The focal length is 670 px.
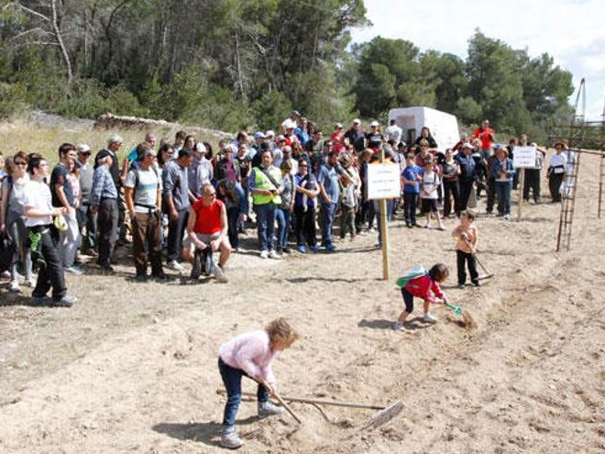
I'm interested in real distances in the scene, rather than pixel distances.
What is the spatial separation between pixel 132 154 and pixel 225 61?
78.9 feet

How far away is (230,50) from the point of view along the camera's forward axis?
111 ft

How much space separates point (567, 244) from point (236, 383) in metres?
10.6

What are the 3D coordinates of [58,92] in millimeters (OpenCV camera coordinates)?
(-9908, -5467, 26822)

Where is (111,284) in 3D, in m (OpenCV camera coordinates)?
(-2.83, 0.86, 9.83)

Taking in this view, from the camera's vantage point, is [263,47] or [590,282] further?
[263,47]

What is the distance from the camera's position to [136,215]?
10004mm

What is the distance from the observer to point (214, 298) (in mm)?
9518

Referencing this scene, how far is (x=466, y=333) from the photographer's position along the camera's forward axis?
30.0 ft

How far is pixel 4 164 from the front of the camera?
979 cm

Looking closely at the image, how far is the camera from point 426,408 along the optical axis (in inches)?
263

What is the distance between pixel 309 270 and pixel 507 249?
4774 millimetres

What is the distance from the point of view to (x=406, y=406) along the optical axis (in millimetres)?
6702

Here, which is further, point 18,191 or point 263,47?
point 263,47

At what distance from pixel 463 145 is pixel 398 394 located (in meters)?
10.7

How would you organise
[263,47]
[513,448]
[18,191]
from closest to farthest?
[513,448] → [18,191] → [263,47]

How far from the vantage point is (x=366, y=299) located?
33.2ft

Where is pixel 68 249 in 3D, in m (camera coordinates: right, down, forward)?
(-3.54, 0.33, 10.01)

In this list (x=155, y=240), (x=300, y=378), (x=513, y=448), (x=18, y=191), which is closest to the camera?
(x=513, y=448)

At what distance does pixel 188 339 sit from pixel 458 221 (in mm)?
10005

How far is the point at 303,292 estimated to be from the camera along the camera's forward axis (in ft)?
33.5

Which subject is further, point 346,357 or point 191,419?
point 346,357

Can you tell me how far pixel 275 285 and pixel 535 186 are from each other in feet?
40.9
